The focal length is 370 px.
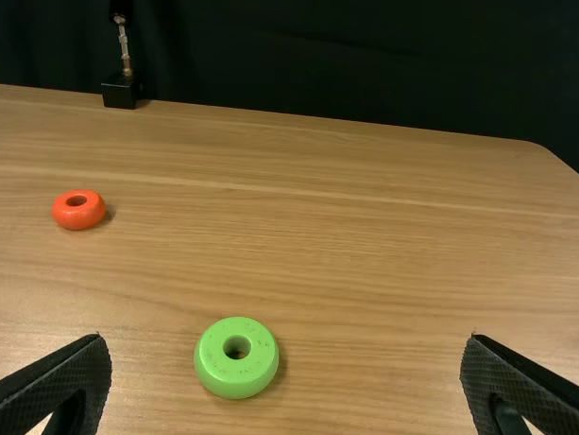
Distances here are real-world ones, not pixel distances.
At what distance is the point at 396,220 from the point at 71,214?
12.42 inches

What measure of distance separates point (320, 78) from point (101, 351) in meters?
0.58

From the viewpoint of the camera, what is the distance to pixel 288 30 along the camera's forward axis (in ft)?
1.86

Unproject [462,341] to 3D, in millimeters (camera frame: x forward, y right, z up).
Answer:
(278, 131, -95)

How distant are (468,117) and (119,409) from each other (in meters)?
0.66

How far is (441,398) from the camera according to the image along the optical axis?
0.24 metres

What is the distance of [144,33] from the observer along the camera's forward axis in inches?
22.19

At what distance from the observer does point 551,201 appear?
0.47 meters

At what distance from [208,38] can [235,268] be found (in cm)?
42.3

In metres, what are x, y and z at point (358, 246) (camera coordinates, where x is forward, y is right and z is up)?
(0.355, 0.066, -0.028)

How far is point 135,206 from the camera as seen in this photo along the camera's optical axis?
1.189ft

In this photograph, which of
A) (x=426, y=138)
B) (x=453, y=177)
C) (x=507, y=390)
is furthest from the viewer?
(x=426, y=138)

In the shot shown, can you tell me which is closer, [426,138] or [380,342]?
[380,342]

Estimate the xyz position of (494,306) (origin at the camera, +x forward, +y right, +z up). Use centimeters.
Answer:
(31.2, 17.5, -7.6)

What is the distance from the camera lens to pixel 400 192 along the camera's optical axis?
0.45m

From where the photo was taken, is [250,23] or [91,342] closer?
[91,342]

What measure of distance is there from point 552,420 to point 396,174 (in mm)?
436

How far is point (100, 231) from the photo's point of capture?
0.33 meters

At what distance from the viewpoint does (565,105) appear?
2.026 ft

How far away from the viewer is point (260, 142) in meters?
0.51

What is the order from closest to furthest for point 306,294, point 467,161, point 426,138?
point 306,294 < point 467,161 < point 426,138

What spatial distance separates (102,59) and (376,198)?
0.48m

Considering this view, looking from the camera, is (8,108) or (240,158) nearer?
(240,158)
